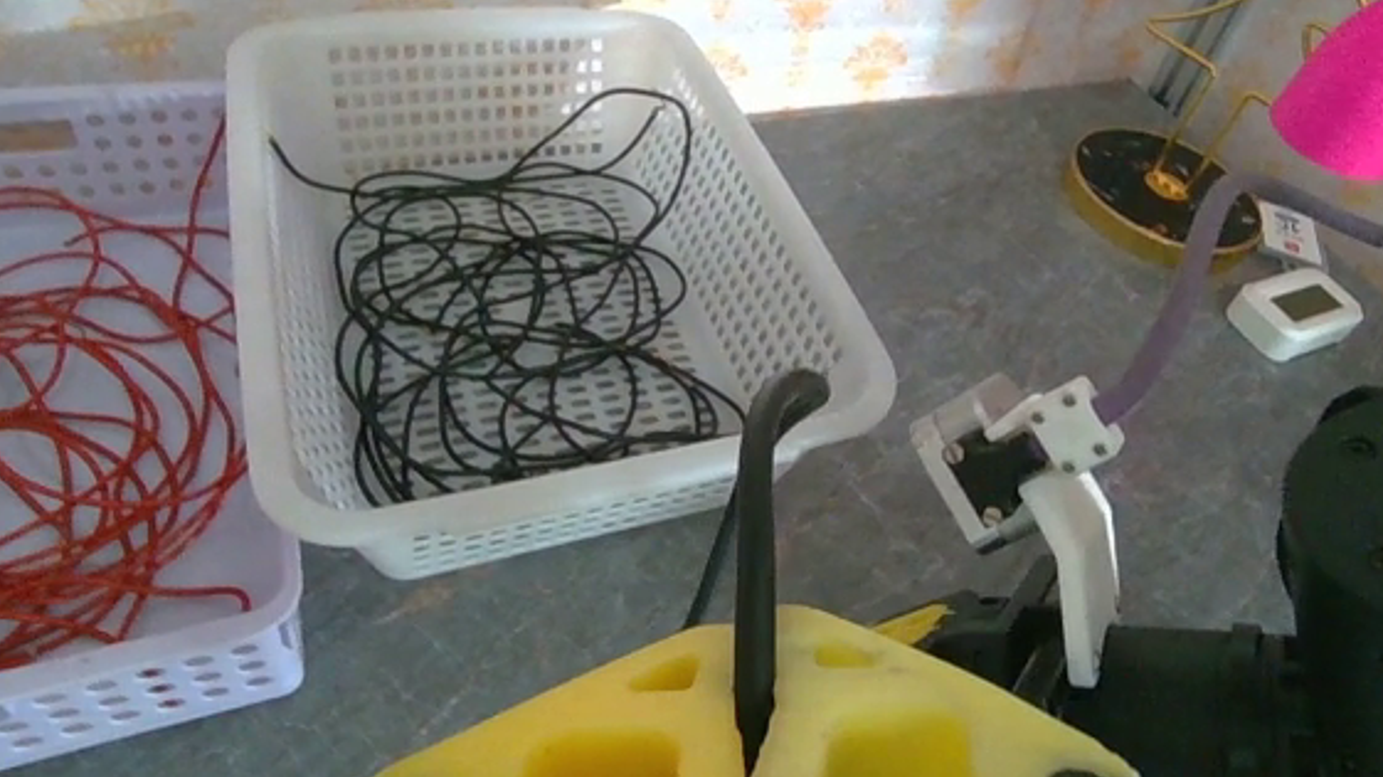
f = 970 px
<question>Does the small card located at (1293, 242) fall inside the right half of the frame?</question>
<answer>yes</answer>
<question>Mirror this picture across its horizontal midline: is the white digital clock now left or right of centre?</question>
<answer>right</answer>
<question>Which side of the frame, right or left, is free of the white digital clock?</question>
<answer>left</answer>
